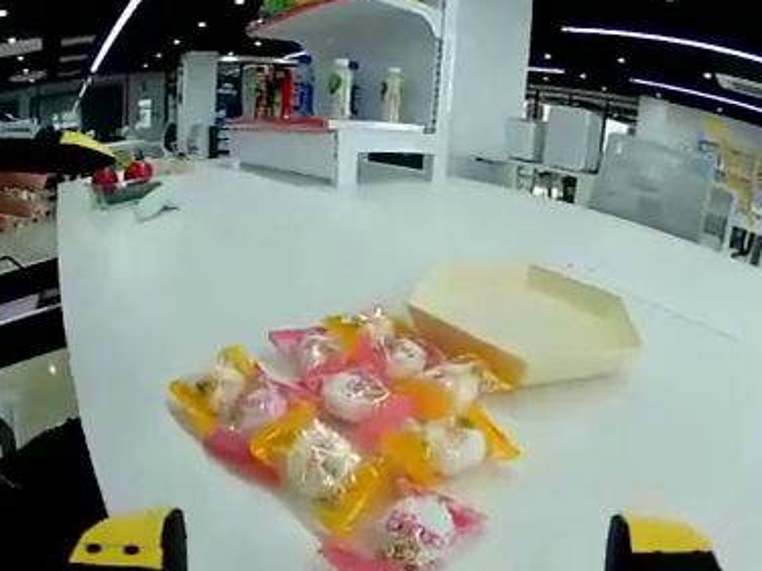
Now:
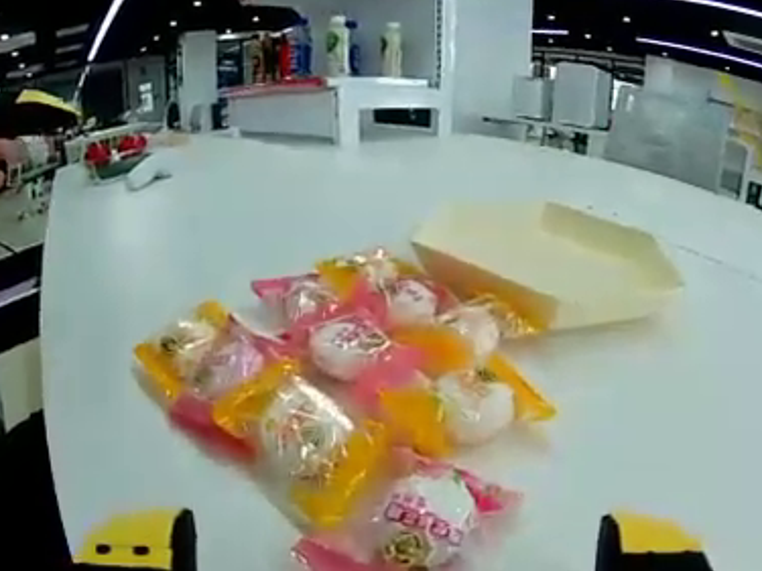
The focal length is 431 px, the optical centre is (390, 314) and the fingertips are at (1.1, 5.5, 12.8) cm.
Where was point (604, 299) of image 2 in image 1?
[566, 361]
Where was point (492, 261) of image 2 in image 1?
[473, 325]
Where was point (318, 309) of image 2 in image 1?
[328, 361]
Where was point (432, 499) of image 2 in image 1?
[421, 515]
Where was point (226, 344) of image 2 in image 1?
[254, 389]
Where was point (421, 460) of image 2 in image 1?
[413, 487]
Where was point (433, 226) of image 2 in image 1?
[427, 289]
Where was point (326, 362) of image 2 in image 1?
[337, 409]
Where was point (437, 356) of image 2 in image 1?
[426, 406]
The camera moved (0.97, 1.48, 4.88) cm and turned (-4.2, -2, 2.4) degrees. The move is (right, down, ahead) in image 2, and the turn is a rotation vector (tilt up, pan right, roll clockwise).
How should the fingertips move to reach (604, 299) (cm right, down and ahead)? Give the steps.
Match in image 1: (566, 361)
Lens distortion: too large to triangulate
Depth: about 22.6 cm
Right of the camera: about 12.3 cm
Down from the camera: about -0.8 cm
From the fingertips = (right, down, depth) - fingertips = (12.3, -0.8, 22.6) - (1.1, 5.5, 12.8) = (11.2, -6.3, 9.8) cm
Between the fingers? no
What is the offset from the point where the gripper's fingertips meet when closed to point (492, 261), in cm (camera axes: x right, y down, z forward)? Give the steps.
Match in image 1: (473, 325)
Lens distortion: too large to triangulate
Depth: about 32.2 cm
Right of the camera: about 7.8 cm
Down from the camera: about -4.1 cm
From the fingertips = (right, down, depth) - fingertips = (7.8, -4.1, 32.2) - (1.1, 5.5, 12.8) = (6.7, -9.6, 19.4) cm
Between the fingers? no
